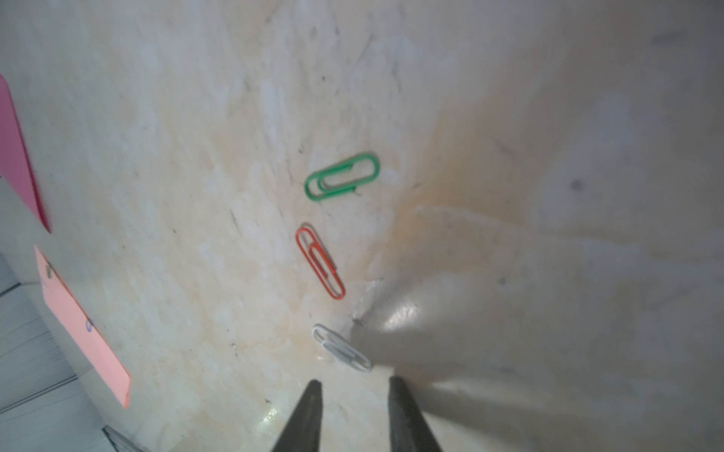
[request] How far would the fingers have to move in a straight line to touch the red paperclip seen at (315,247)?
Options: 0.084 metres | 0.051 metres | 0.139 metres
[reply] 0.051 metres
[request] Robot, how far are your fingertips from the silver paperclip seen at (325,336)?
[reply] 0.021 metres
[request] my fingertips and the green paperclip seen at (330,190): how far apart?
Options: 0.068 metres | 0.138 metres
[reply] 0.068 metres
